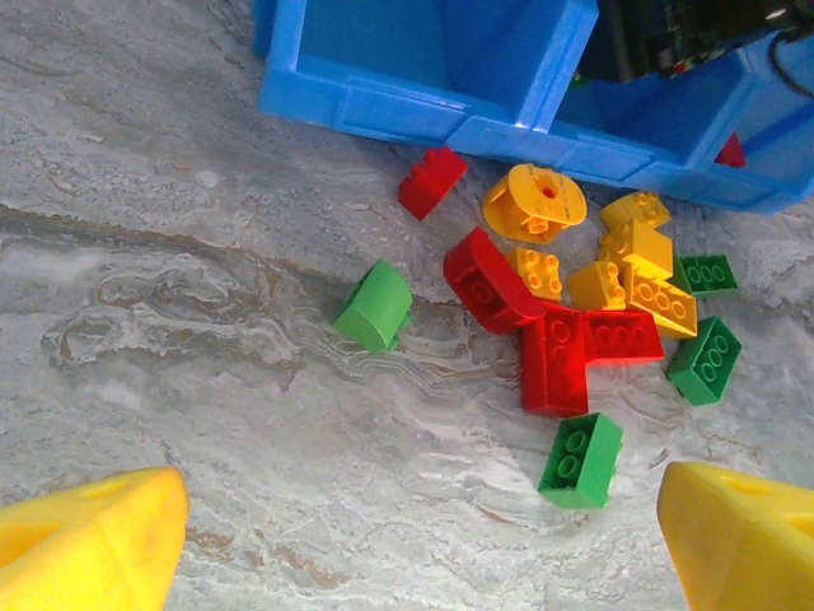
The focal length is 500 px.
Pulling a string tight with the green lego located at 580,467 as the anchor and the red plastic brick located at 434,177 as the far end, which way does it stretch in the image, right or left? left
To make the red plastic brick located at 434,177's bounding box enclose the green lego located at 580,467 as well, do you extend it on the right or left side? right
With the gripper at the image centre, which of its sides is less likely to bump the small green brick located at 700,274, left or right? left
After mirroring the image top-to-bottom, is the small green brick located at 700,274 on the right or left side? right
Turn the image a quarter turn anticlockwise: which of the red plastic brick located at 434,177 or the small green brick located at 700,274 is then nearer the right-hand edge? the small green brick
